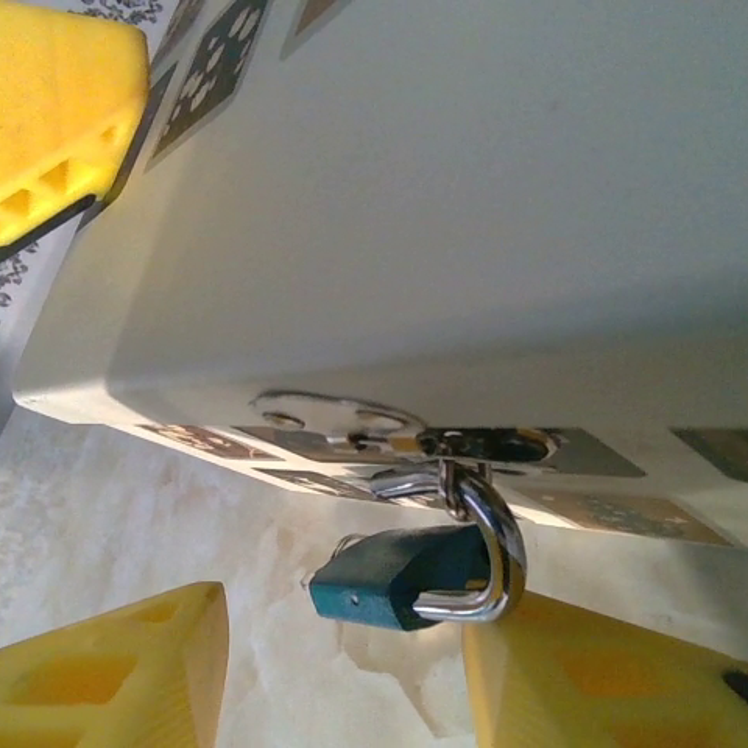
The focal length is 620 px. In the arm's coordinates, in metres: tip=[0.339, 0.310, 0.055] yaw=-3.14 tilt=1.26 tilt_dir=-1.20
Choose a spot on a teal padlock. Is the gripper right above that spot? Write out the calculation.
Teal padlock: pixel (396, 582)
Spot straight below the gripper: (345, 612)
Offset right in the picture ≈ 0.017 m
Offset up in the picture ≈ -0.001 m
Picture right, in the arm's axes = (cos(yaw), sin(yaw)) = (cos(-3.14), sin(-3.14)) = (-1.000, -0.002)
Picture up, in the arm's axes = (-sin(yaw), cos(yaw)) = (0.002, -1.000)
Move = offset right × picture right + offset up × picture up = 0.017 × (-1.000, -0.002) + (-0.001) × (0.002, -1.000) = (-0.017, 0.001) m
Target = tip + move = (0.339, 0.310) + (-0.017, 0.001) = (0.322, 0.311) m
Distance to move = √((-0.017)² + 0.001²) = 0.017 m
Lined up (within 0.02 m)? 0.017 < 0.02, so yes
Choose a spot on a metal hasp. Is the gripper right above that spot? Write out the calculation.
Metal hasp: pixel (342, 423)
Spot straight below the gripper: (345, 612)
Offset right in the picture ≈ 0.027 m
Offset up in the picture ≈ 0.010 m
Picture right, in the arm's axes = (cos(yaw), sin(yaw)) = (cos(-3.14), sin(-3.14)) = (-1.000, -0.002)
Picture up, in the arm's axes = (-sin(yaw), cos(yaw)) = (0.002, -1.000)
Move = offset right × picture right + offset up × picture up = 0.027 × (-1.000, -0.002) + 0.010 × (0.002, -1.000) = (-0.027, -0.010) m
Target = tip + move = (0.339, 0.310) + (-0.027, -0.010) = (0.312, 0.300) m
Distance to move = √((-0.027)² + (-0.010)²) = 0.029 m
Lined up (within 0.02 m)? 0.029 ≥ 0.02, so no
